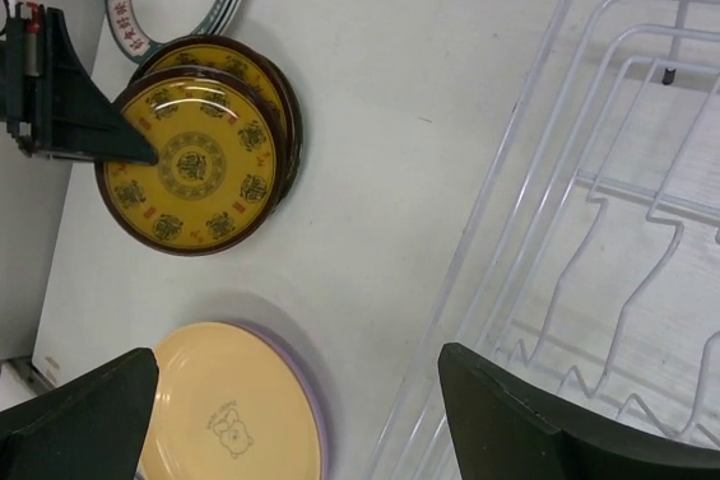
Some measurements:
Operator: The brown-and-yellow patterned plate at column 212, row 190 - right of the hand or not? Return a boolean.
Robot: False
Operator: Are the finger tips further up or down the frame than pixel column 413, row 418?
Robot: Up
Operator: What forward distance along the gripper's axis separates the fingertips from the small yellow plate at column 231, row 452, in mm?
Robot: 92
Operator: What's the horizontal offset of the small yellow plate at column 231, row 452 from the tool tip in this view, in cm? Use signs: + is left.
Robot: 6.7
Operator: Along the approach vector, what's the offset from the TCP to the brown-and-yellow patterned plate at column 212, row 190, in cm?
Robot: 24.6
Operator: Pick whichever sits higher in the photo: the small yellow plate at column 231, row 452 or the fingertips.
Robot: The fingertips
